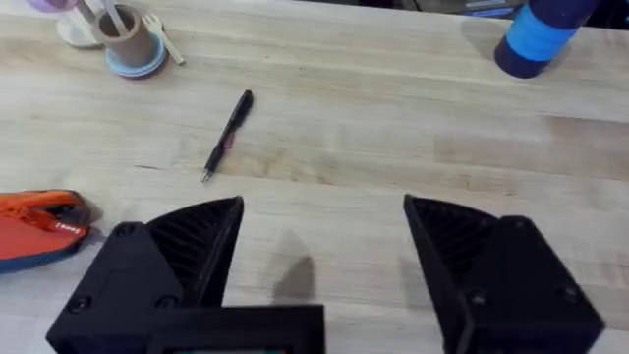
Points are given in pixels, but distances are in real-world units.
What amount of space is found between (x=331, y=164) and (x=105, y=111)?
1.026 feet

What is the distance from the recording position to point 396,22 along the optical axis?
0.567 m

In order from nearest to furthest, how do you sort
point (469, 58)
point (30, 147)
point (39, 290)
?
point (39, 290)
point (30, 147)
point (469, 58)

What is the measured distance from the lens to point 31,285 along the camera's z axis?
39.2 centimetres

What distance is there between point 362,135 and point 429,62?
0.166m

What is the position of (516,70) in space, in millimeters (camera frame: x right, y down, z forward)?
(285, -146, 518)

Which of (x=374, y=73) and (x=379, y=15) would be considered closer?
(x=374, y=73)

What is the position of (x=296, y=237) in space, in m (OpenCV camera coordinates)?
(-0.026, 0.077, 0.422)

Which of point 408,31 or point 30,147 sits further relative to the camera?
point 408,31

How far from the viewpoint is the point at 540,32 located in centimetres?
45.7

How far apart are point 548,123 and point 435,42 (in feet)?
0.652

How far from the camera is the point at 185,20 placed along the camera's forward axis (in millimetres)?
555

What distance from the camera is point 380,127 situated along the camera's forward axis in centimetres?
48.7

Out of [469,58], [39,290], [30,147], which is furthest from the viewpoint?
[469,58]

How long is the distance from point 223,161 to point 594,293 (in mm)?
460

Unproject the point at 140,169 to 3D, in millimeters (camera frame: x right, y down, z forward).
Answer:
(-224, -3, 451)

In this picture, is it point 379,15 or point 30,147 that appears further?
point 379,15

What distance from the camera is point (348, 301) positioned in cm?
39.4

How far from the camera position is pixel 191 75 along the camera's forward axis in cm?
51.3

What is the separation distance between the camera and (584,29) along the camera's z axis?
1.879 feet

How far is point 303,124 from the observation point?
1.592 ft

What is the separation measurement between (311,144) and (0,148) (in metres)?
0.395

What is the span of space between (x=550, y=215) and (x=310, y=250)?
0.980ft
